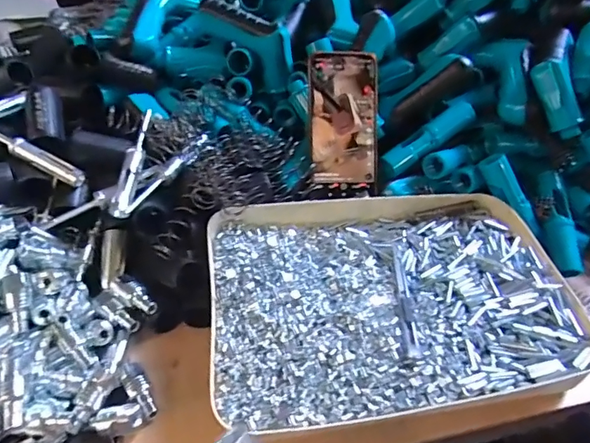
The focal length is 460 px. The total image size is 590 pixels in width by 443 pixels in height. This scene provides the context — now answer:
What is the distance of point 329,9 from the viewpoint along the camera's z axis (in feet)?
1.959

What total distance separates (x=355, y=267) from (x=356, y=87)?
0.208 meters

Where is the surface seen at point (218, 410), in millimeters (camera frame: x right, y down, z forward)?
(-57, 139, 337)

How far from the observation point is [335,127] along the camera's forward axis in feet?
1.685

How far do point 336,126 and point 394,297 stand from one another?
208 mm

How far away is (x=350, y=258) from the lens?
0.474 m

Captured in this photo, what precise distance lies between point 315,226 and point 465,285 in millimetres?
163

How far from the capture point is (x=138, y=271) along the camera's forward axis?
0.463 metres

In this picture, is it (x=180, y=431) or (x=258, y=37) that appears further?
(x=258, y=37)

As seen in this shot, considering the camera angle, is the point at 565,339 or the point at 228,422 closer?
the point at 228,422

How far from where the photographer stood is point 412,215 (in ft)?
1.679

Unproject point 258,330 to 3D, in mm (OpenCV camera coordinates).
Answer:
(-30, 89, 377)

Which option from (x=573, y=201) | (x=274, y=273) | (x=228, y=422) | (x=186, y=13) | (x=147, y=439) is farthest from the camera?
(x=186, y=13)

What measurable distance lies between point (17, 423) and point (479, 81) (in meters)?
0.604

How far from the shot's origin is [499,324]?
40.2 cm

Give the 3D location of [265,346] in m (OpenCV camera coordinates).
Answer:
(-0.023, 0.100, 0.366)

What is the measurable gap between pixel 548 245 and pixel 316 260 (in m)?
0.258

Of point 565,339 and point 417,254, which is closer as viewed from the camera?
point 565,339

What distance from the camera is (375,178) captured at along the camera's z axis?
0.524 m

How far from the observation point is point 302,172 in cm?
50.1

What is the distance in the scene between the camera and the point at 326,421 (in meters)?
0.333

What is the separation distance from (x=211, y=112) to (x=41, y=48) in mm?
231

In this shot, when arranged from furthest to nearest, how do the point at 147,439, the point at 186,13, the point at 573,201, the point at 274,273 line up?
the point at 186,13 > the point at 573,201 > the point at 274,273 > the point at 147,439
